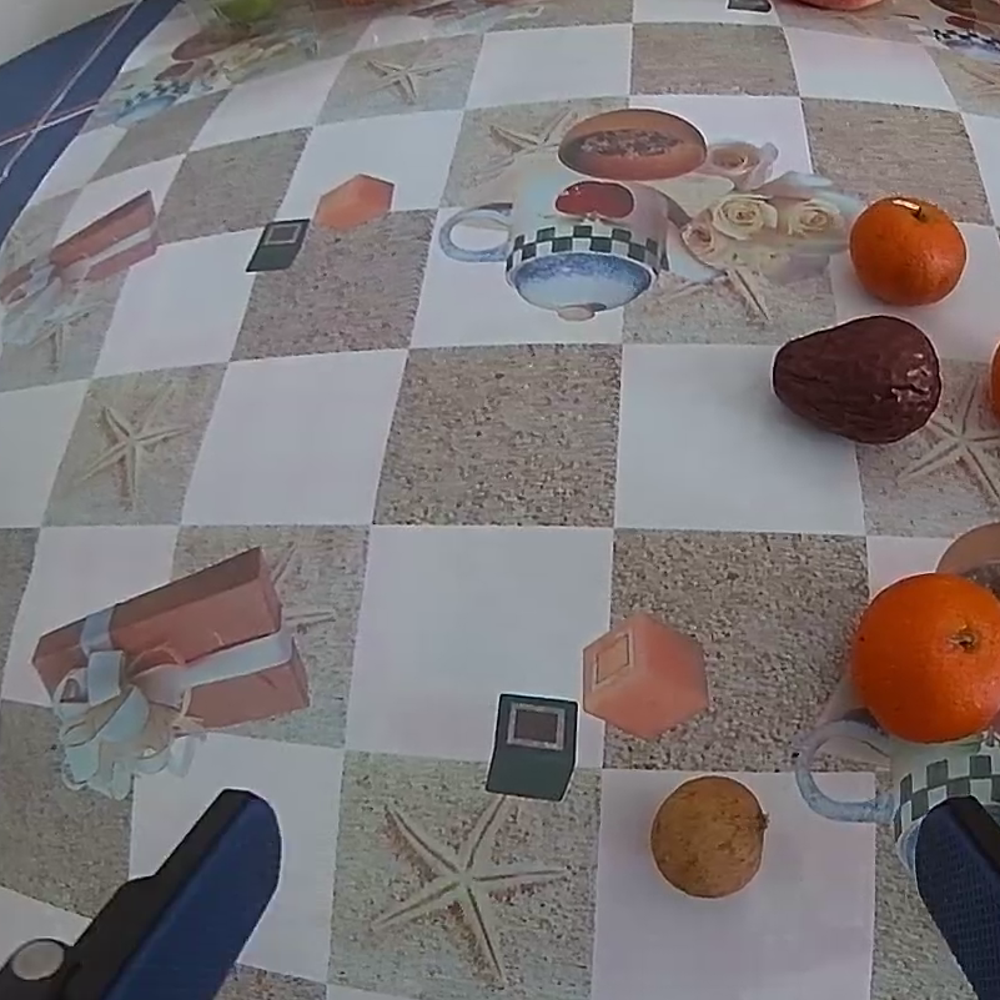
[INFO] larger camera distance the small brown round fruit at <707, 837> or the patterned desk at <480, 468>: patterned desk
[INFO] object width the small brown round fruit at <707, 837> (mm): 24
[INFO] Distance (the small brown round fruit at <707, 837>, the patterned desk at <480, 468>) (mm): 112
